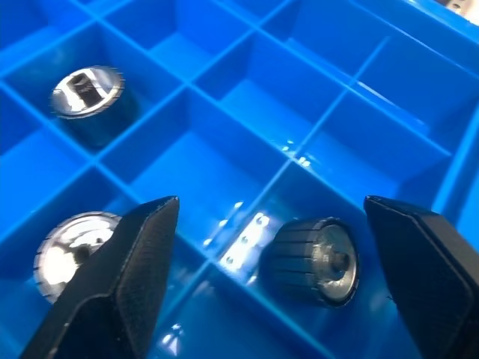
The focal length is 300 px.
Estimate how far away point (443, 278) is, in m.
0.063
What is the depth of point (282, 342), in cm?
11.3
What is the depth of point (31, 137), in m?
0.135
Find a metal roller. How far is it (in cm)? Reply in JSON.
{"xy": [314, 260], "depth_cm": 10.4}
